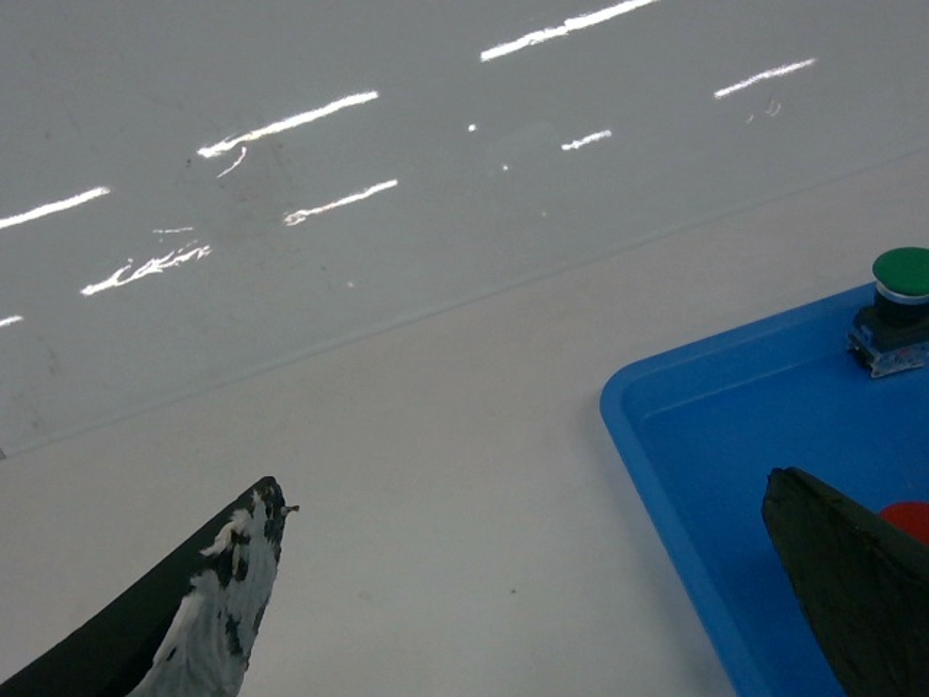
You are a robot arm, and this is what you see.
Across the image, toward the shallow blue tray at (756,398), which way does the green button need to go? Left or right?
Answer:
Left
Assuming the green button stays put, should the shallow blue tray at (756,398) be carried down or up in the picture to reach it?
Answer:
Up
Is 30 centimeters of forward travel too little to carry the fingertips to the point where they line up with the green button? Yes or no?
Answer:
No
